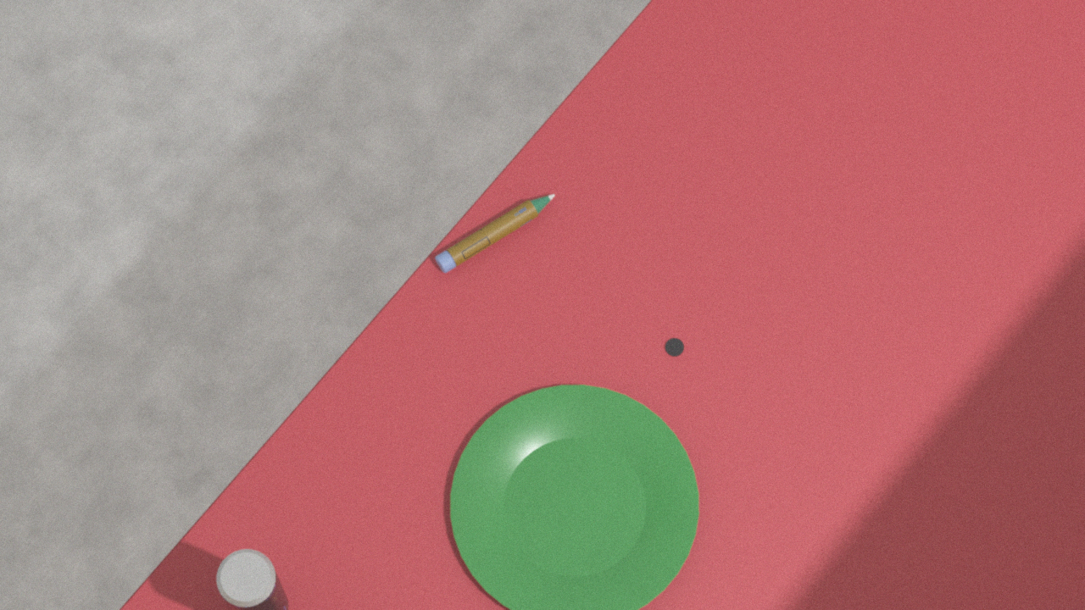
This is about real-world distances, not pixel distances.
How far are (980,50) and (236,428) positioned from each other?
1.067 meters

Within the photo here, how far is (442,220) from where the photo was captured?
362.7cm

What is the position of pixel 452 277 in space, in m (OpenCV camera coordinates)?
(-0.088, -0.027, 2.898)

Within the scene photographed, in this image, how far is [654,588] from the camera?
2.788 meters

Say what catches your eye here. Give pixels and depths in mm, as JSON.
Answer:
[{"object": "marker", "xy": [491, 233], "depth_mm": 2892}, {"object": "coin", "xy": [674, 346], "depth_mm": 2872}]

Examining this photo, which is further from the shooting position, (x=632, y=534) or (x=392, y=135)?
(x=392, y=135)

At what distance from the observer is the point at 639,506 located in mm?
2822

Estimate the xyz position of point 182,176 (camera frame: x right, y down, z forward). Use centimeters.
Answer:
(-43.9, -15.7, 364.8)

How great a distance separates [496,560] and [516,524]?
0.041m

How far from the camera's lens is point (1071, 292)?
2.886 metres

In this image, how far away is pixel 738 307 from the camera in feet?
9.466

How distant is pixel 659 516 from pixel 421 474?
230 mm

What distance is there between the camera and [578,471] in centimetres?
283.3

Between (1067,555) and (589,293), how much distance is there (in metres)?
0.518

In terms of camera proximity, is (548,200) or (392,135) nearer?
(548,200)

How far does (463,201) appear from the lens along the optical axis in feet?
11.923

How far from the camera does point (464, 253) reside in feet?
9.471
